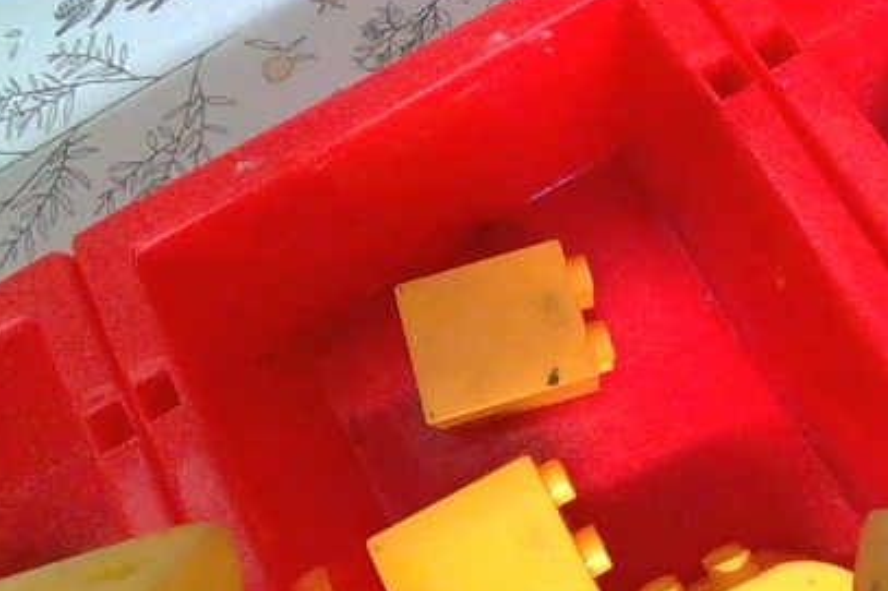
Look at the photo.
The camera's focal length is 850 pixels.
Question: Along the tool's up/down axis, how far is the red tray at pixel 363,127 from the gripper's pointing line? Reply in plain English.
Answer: Should be 2.5 cm up.

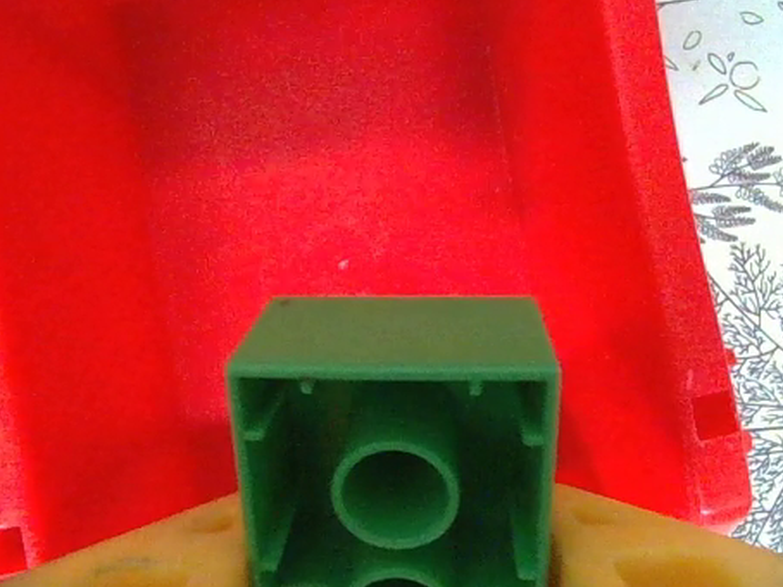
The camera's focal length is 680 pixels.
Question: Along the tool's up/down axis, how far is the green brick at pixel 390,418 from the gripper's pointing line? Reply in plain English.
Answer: Should be 2.8 cm up.

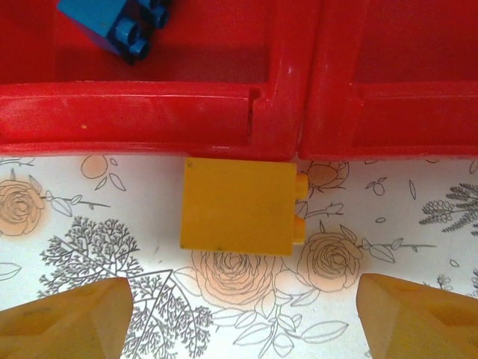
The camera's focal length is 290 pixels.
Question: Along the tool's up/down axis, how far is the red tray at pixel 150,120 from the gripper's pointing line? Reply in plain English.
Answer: Should be 4.9 cm up.

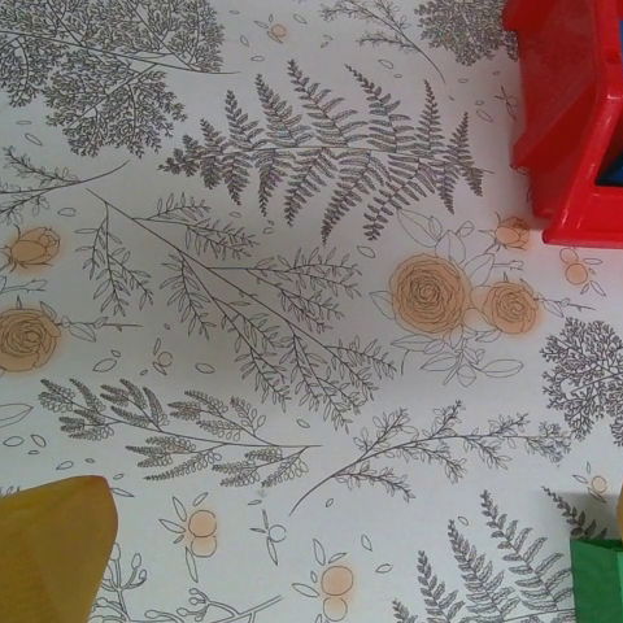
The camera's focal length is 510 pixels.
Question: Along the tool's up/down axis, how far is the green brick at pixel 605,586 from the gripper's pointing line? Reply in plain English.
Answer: Should be 11.2 cm down.

